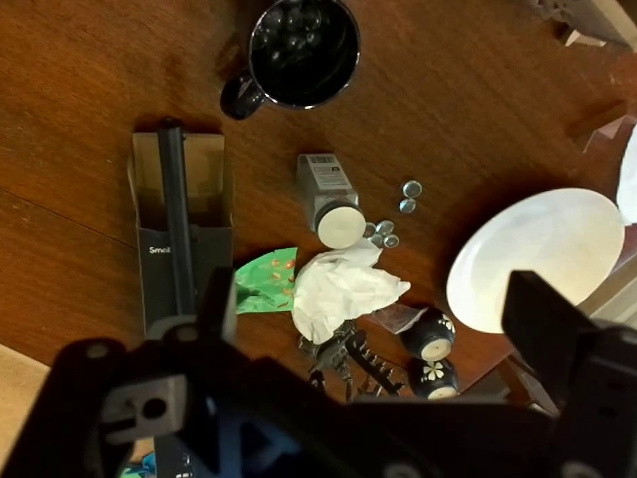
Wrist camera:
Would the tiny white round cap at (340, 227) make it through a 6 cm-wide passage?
yes
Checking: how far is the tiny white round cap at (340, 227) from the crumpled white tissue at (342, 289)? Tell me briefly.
I get 17.0 cm.
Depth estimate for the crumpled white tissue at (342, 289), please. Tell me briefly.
Roughly 58.3 cm from the viewpoint.
